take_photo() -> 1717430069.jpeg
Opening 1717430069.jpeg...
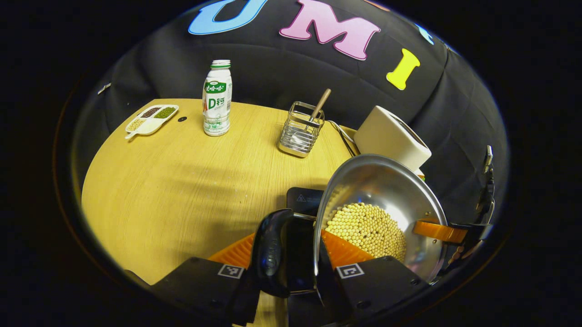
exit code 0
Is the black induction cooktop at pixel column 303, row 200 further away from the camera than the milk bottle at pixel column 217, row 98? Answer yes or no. no
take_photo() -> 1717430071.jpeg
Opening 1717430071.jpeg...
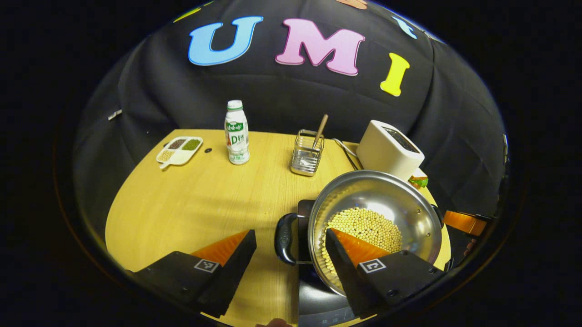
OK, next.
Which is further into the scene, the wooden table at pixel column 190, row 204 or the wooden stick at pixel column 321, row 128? the wooden stick
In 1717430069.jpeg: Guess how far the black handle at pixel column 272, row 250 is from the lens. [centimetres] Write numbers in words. eight centimetres
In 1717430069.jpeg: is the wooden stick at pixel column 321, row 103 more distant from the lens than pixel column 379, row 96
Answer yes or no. no
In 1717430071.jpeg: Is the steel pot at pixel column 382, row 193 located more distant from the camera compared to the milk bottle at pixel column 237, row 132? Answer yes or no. no
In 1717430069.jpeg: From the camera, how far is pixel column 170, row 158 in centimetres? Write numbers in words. twenty-three centimetres
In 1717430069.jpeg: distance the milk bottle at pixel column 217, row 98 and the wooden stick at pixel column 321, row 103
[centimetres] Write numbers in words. twenty-four centimetres
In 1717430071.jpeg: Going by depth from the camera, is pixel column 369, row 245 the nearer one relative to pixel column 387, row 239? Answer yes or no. yes
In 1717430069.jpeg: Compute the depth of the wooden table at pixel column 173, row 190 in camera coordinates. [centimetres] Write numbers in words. nineteen centimetres
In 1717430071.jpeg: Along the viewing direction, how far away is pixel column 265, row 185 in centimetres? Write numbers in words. thirty-seven centimetres
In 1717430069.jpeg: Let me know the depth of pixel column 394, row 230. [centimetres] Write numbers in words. eighteen centimetres
